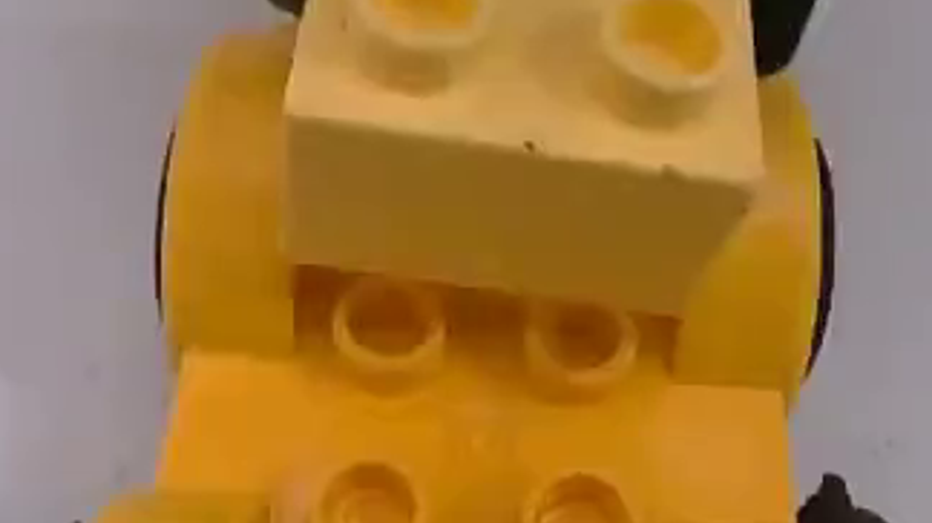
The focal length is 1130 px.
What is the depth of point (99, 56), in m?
0.142
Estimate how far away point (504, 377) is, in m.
0.094
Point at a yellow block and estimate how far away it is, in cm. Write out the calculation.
Pixel: (524, 87)
Edge pixels: (302, 20), (755, 82)
Size in the image = sqrt((755 - 302)**2 + (82 - 20)**2) = 457 px
True size ~ 3.2 cm
Depth = focal length * true size / size in the image = 1130 * 3.2 / 457 = 7.9 cm
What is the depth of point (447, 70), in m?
0.076
